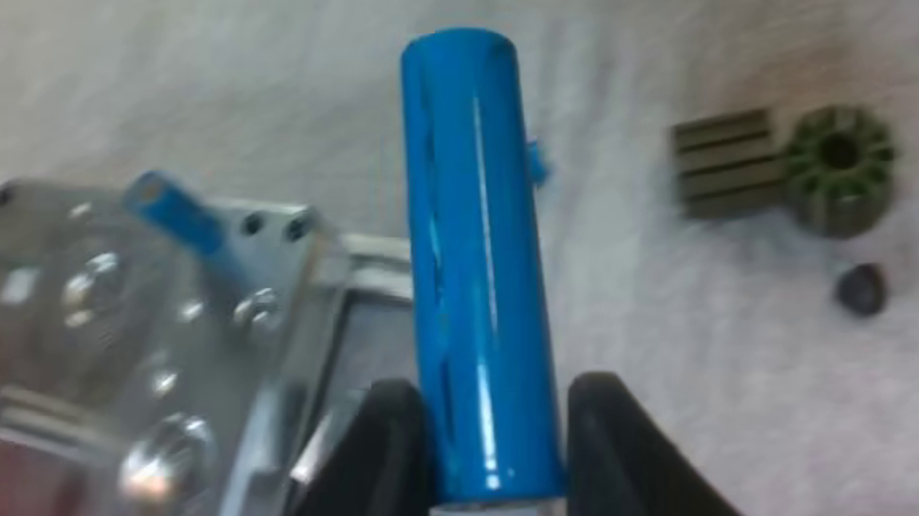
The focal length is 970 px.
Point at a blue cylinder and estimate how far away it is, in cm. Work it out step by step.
Position in the image: (478, 290)
Endpoints: (413, 272), (538, 259)
Apparent size = √((538 - 413)² + (272 - 259)²) = 126 px
True size ≈ 1.4 cm
Depth = focal length · true size / apparent size = 970 · 1.4 / 126 = 10.8 cm
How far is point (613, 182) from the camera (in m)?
0.432
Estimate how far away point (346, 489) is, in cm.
7.4
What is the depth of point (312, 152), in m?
0.494
